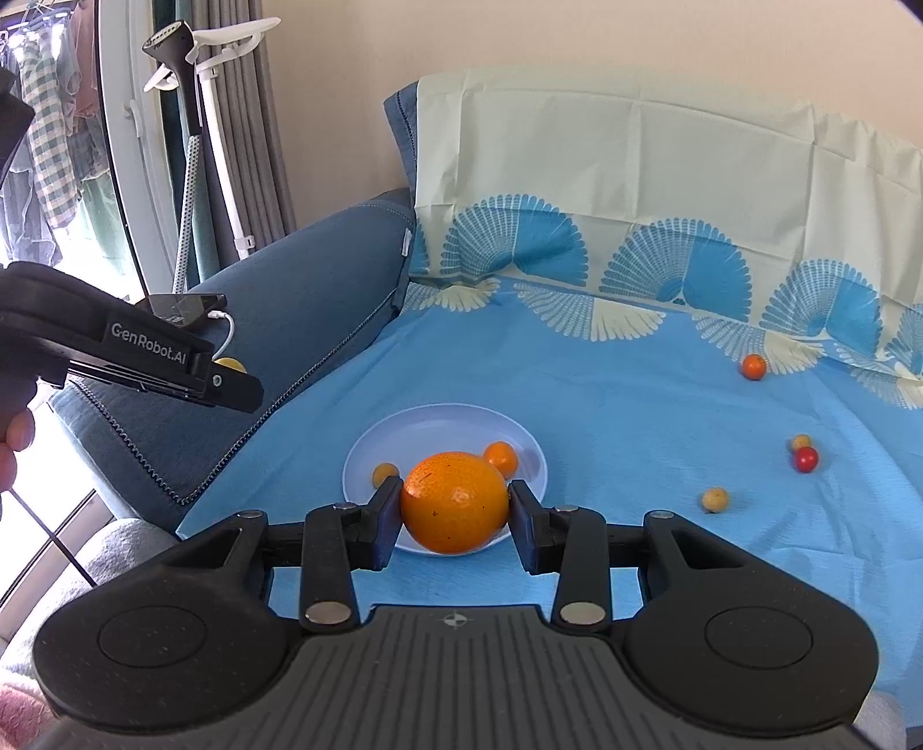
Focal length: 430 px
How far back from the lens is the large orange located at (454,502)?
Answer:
Depth: 4.5 in.
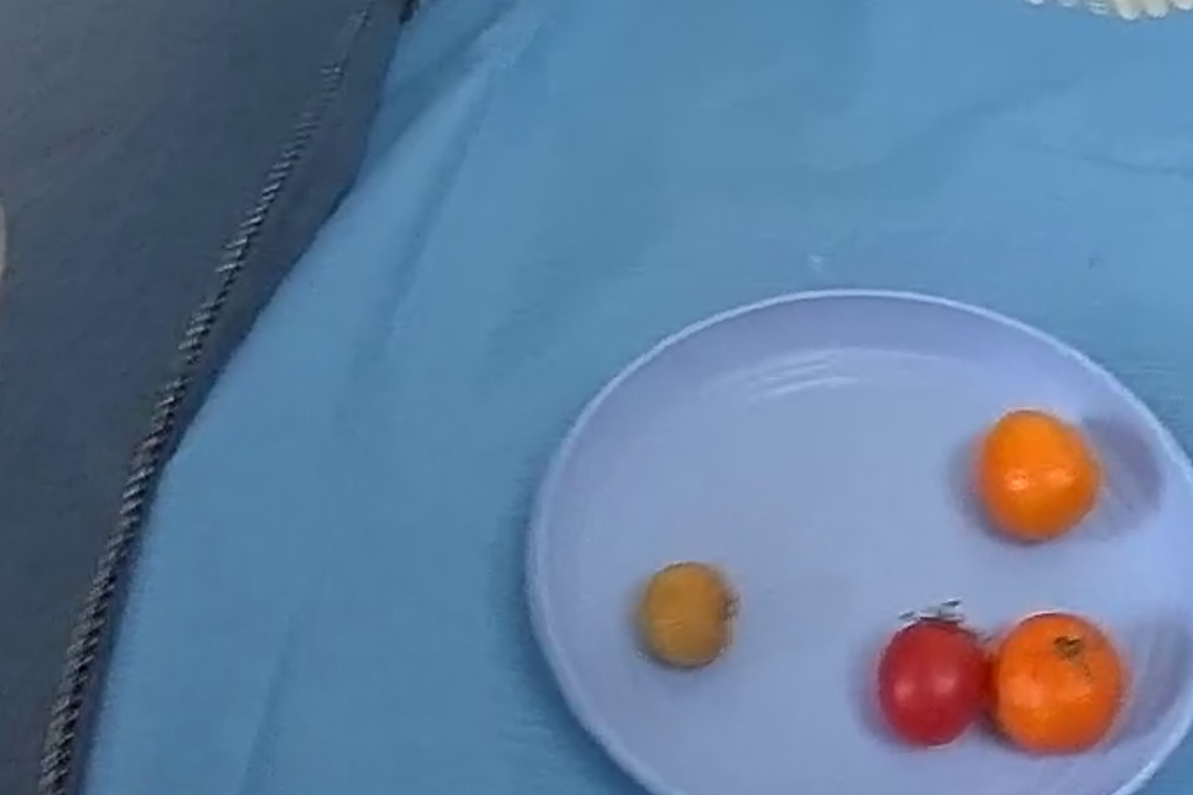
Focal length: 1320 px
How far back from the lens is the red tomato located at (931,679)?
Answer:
Depth: 13.4 in.
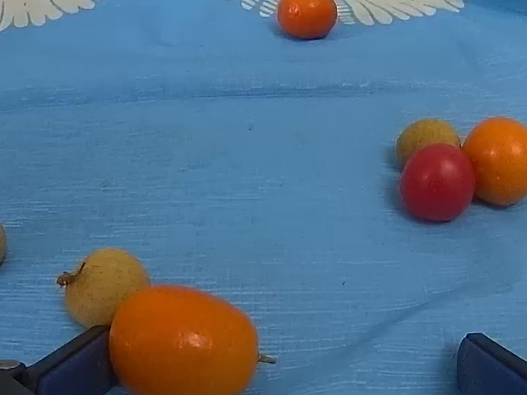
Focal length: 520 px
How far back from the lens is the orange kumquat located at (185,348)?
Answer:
Depth: 4.8 in.
